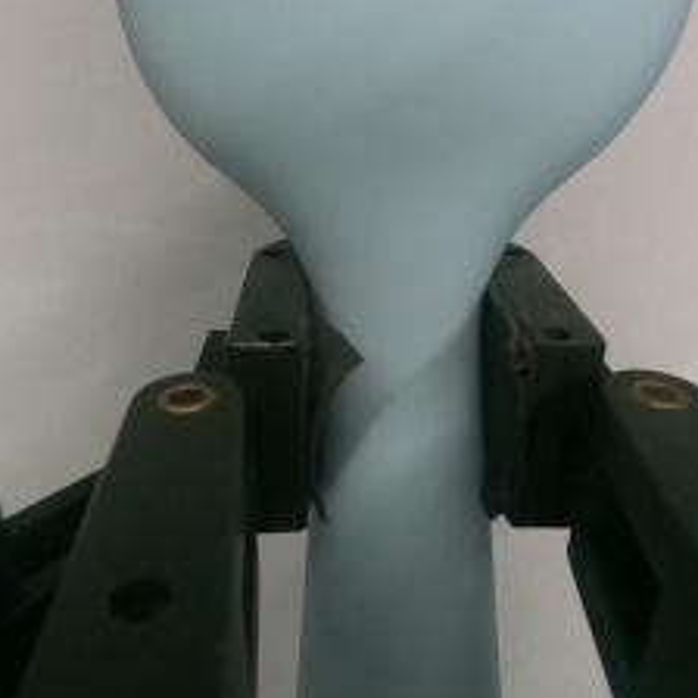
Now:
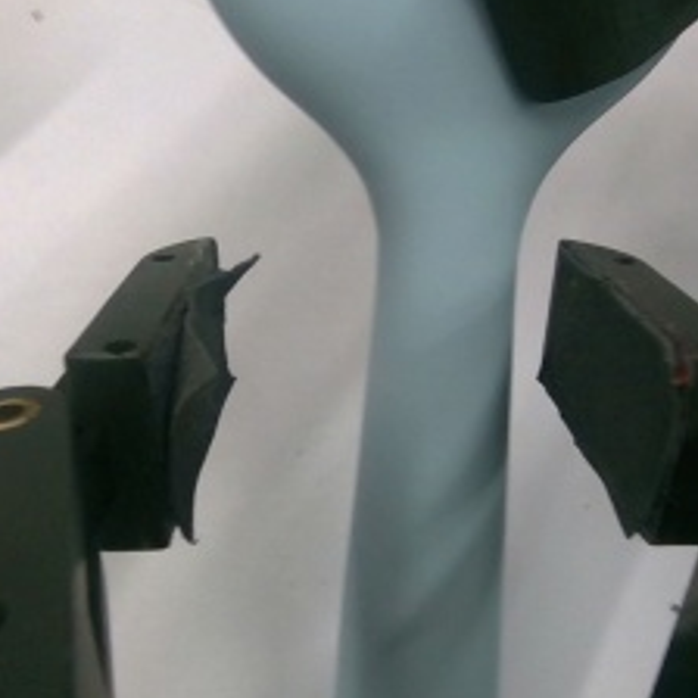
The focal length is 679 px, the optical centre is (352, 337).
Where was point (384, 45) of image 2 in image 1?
moved
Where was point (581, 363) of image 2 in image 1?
on the gripper
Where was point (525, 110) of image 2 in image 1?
moved
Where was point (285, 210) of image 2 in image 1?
out of view
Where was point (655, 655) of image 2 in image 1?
out of view
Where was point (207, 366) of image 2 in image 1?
on the gripper
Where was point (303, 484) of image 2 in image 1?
out of view
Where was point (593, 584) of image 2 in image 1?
out of view
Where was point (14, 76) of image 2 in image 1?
out of view
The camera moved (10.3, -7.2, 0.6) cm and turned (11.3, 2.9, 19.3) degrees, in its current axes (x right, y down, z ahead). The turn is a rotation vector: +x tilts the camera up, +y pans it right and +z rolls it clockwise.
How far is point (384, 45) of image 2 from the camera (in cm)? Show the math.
In image 1: it moved, so can't triangulate
Estimated depth ≈ 8.0 cm
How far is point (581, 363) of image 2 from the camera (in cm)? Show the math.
In image 1: it moves with the camera, so can't triangulate
Estimated depth ≈ 10.3 cm
